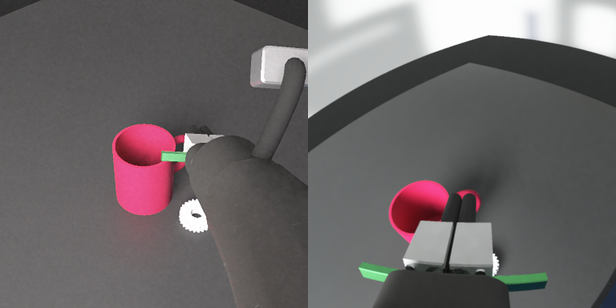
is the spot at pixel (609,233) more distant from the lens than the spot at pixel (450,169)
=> no
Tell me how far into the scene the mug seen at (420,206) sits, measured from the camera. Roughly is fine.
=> 27 cm
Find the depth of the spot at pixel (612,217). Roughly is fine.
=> 23 cm
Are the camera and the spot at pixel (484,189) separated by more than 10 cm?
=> yes
